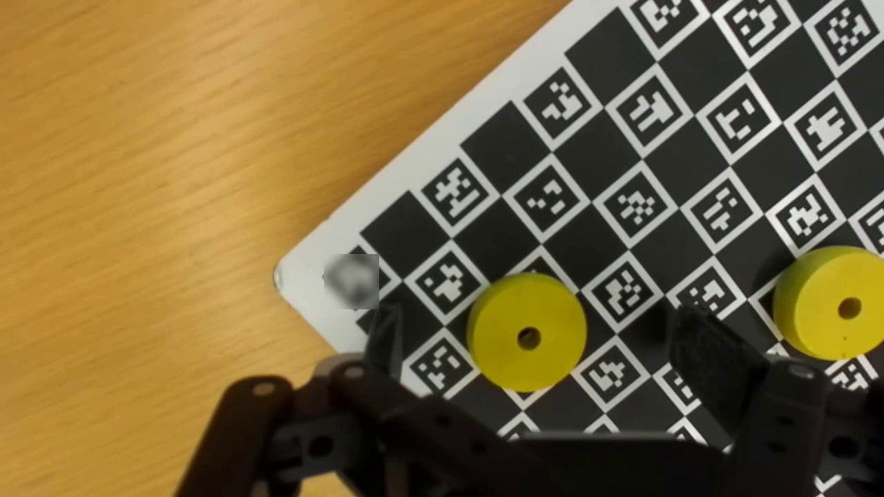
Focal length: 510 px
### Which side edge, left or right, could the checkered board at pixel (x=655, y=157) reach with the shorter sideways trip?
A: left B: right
B

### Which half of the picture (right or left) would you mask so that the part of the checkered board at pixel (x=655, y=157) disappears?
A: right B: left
A

